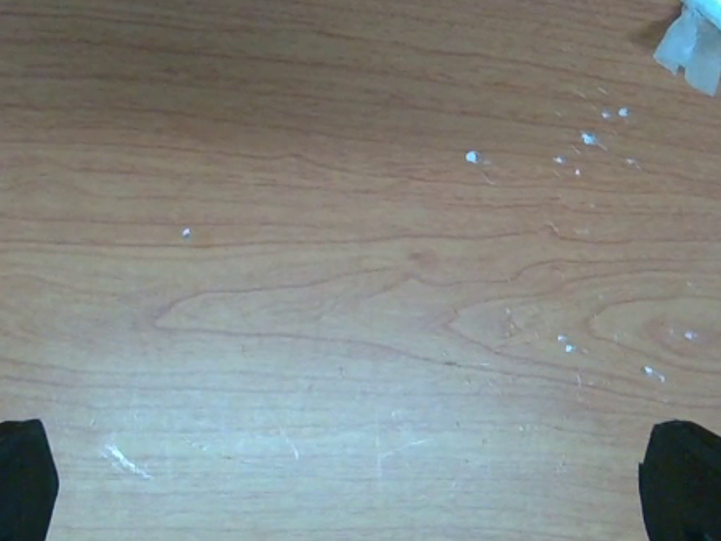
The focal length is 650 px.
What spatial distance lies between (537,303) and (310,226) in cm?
8.3

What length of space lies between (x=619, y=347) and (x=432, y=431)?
0.240 ft

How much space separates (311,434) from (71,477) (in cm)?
7.7

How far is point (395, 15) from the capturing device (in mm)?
197

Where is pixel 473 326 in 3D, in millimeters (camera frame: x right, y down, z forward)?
(38, 19, 220)

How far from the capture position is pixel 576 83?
0.212m

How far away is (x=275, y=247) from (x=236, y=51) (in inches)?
2.41

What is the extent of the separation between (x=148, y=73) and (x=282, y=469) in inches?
5.24

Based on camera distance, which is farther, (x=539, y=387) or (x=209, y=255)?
(x=539, y=387)

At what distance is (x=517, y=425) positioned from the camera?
0.752 ft

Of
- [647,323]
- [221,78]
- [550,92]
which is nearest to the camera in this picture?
[221,78]

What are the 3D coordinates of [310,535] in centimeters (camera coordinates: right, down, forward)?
(-1.7, 8.9, 22.2)

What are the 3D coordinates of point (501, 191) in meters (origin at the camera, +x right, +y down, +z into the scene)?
(0.047, -0.026, 0.213)

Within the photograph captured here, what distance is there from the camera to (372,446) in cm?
22.0

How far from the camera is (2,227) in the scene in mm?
186

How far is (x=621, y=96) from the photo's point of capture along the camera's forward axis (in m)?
0.215

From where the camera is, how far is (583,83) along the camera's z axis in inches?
8.34

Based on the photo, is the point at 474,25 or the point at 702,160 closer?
the point at 474,25

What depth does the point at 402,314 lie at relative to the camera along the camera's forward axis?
21.4 centimetres

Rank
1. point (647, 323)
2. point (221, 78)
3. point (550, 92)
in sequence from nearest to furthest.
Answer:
point (221, 78) < point (550, 92) < point (647, 323)

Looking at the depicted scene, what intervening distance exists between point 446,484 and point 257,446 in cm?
6.7

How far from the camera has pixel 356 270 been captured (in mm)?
209
